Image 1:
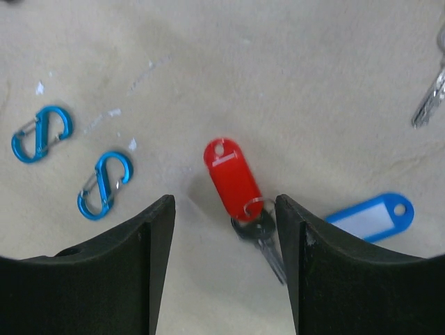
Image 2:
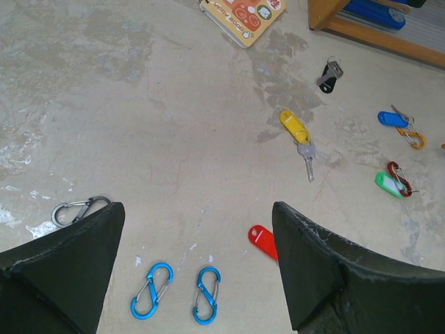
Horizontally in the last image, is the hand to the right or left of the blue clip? Right
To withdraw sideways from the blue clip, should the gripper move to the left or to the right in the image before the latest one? Right
